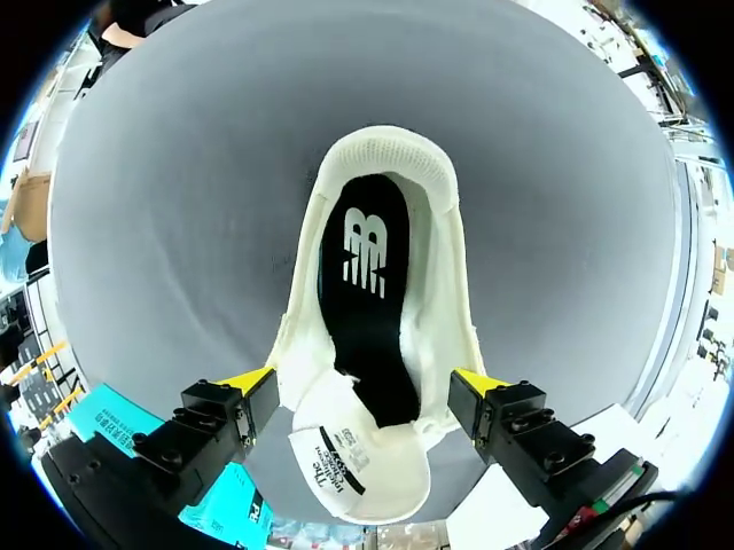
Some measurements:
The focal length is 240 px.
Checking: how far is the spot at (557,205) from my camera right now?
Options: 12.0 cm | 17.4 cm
17.4 cm
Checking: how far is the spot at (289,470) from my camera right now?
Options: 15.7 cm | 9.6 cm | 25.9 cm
25.9 cm
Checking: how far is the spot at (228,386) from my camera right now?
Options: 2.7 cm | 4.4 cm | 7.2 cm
7.2 cm
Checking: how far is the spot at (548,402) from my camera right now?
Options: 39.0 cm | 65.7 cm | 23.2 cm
23.2 cm
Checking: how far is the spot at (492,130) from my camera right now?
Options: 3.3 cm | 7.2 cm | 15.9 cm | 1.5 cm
15.9 cm
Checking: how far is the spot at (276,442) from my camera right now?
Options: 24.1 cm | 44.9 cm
24.1 cm
